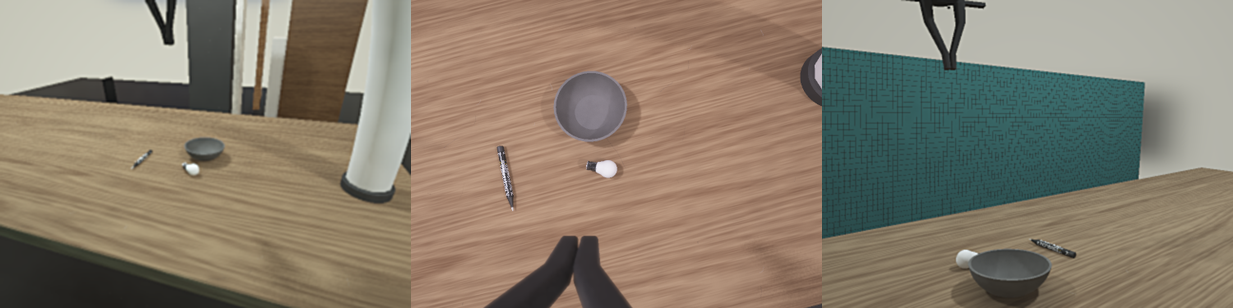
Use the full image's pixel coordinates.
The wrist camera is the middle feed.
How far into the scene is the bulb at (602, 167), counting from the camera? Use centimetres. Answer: That's 36.4 cm.
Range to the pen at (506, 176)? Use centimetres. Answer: Looks like 38.0 cm.
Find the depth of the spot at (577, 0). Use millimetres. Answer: Somewhere near 427 mm.
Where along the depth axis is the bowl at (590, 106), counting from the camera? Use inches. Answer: I'd estimate 15.6 in.
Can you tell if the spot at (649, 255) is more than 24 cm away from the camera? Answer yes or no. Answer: yes
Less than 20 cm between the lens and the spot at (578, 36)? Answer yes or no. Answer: no
